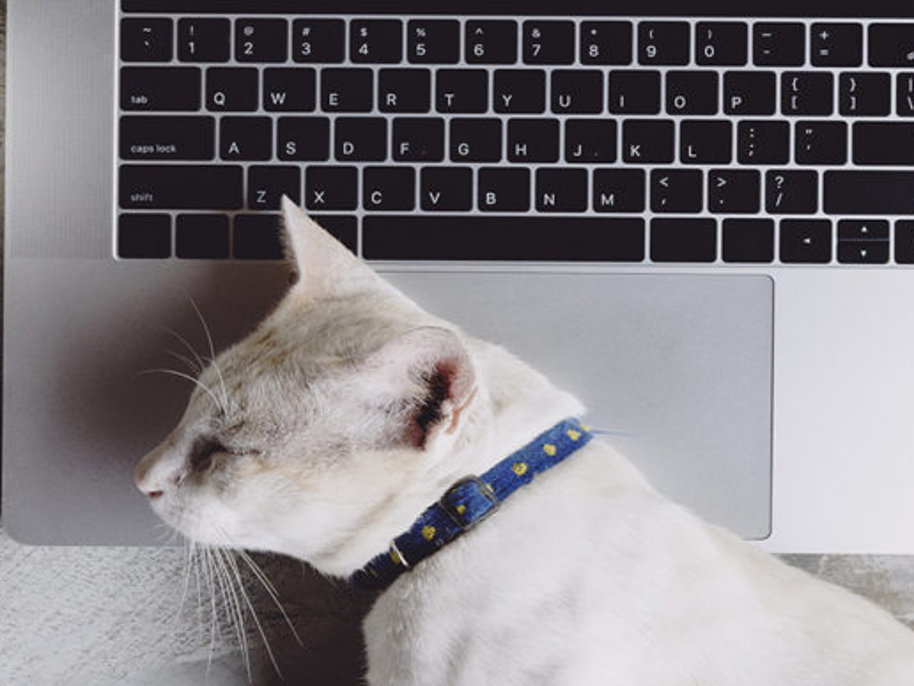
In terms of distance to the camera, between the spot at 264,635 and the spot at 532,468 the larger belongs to the spot at 264,635.
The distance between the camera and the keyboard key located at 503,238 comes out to 52 centimetres.
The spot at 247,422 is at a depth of 45 centimetres.
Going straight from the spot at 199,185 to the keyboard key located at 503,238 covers 10 centimetres.
